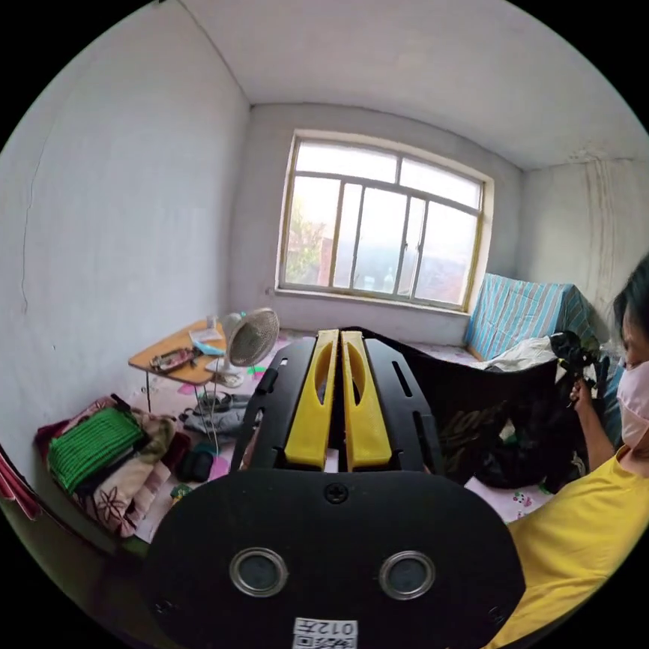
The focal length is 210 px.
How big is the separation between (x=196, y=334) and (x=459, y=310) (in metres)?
3.158

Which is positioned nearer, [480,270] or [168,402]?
[168,402]

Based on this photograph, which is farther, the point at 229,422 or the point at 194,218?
the point at 194,218

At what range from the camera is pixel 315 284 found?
277.0 centimetres

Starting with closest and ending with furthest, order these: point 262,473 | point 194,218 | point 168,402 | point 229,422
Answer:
point 262,473, point 229,422, point 168,402, point 194,218

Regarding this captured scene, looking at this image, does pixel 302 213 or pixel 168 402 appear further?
pixel 302 213

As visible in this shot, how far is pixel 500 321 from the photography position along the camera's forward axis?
1.915 m

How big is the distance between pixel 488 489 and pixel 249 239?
319.3cm

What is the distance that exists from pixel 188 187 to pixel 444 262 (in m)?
3.108

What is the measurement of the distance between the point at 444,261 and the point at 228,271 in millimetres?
2929

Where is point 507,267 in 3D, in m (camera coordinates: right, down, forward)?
(2.631, -0.853, 2.280)

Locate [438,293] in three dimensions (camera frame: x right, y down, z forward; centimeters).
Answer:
(162.2, -45.8, 272.5)

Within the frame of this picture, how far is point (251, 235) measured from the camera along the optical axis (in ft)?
7.959

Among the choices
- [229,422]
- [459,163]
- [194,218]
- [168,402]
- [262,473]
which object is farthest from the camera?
[459,163]

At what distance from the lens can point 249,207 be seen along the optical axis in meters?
2.318

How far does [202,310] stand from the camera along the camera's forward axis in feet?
6.906

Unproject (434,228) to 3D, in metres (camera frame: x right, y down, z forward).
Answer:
(1.471, -1.317, 2.459)

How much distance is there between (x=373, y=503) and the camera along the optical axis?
0.041 meters

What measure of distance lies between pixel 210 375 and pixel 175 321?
45.85 inches

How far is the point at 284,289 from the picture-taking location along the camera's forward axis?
2734 millimetres

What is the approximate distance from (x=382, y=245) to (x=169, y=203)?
237.4 centimetres

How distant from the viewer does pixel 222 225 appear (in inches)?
85.06

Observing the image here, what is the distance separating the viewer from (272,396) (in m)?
0.079
